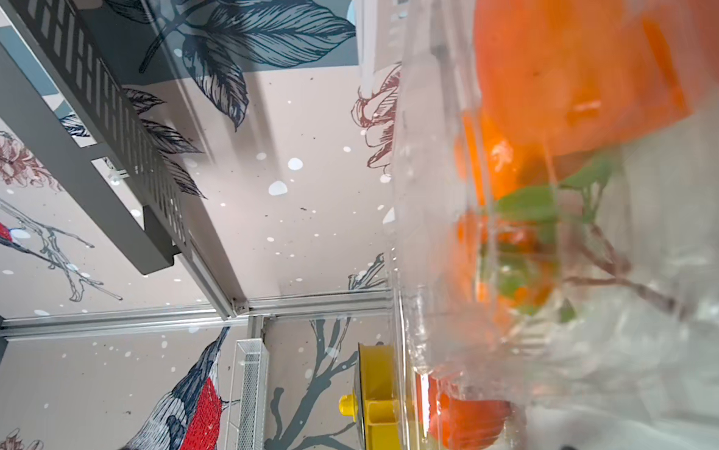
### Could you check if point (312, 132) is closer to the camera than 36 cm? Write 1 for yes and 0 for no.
0

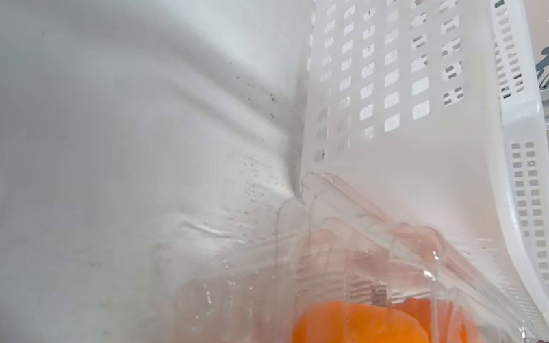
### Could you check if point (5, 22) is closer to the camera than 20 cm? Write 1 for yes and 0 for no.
1

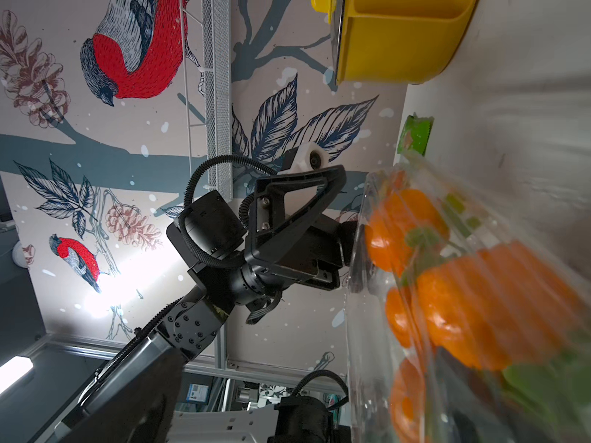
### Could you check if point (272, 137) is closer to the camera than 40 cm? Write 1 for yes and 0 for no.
0

